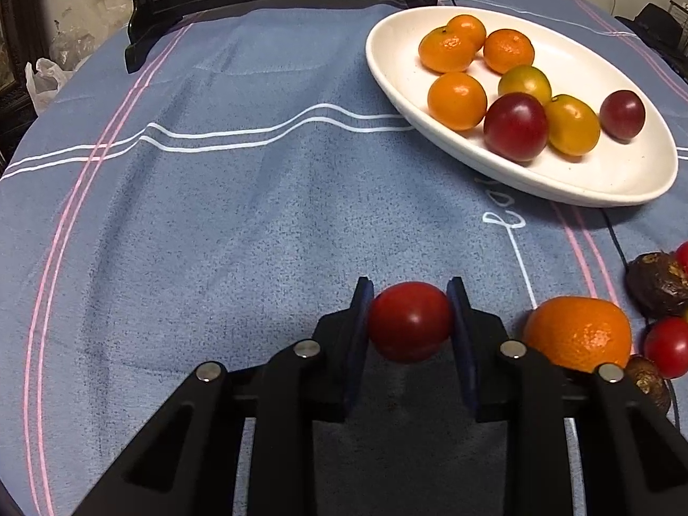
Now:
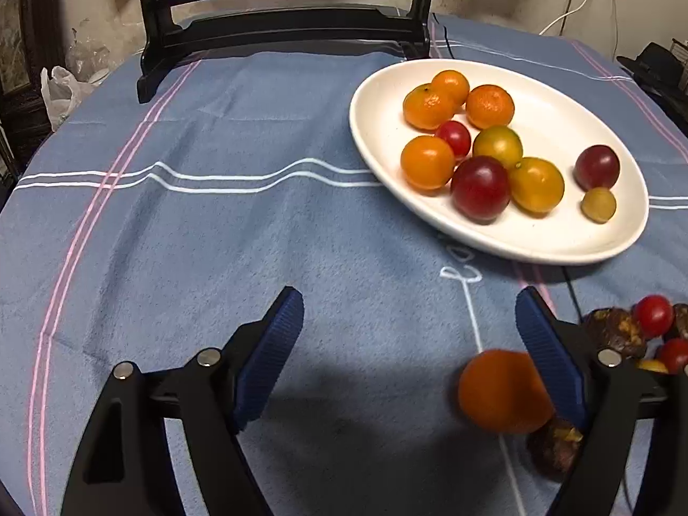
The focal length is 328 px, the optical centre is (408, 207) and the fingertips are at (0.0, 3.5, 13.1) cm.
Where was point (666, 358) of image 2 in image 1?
out of view
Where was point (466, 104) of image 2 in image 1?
[484, 49]
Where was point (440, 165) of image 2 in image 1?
[473, 101]
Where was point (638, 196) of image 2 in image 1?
[665, 142]
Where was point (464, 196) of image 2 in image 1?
[500, 135]
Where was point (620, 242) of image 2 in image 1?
[658, 184]
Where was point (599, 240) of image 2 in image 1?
[637, 182]
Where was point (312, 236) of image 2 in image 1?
[335, 185]
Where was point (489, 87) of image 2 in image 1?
[507, 31]
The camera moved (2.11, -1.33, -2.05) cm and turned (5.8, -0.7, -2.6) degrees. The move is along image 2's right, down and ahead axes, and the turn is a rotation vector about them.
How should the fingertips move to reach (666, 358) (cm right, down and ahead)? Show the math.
Match in image 1: out of view, so can't triangulate
Estimated depth ≈ 13.8 cm
Right of the camera ≈ 15.9 cm
Down from the camera ≈ 9.3 cm
Offset = (right, down, depth) − fingertips = (15.9, 9.3, 13.8) − (0.0, 3.5, 13.1) = (15.9, 5.8, 0.7) cm
Between the fingers? no
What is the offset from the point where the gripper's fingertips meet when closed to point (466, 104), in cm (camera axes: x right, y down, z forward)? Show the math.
Match in image 1: (484, 49)
Lens distortion: too large to triangulate
Estimated depth ≈ 27.7 cm
Right of the camera ≈ 5.1 cm
Down from the camera ≈ -9.1 cm
Offset = (right, down, depth) − fingertips = (5.1, -9.1, 27.7) − (0.0, 3.5, 13.1) = (5.1, -12.6, 14.6) cm
Between the fingers? no
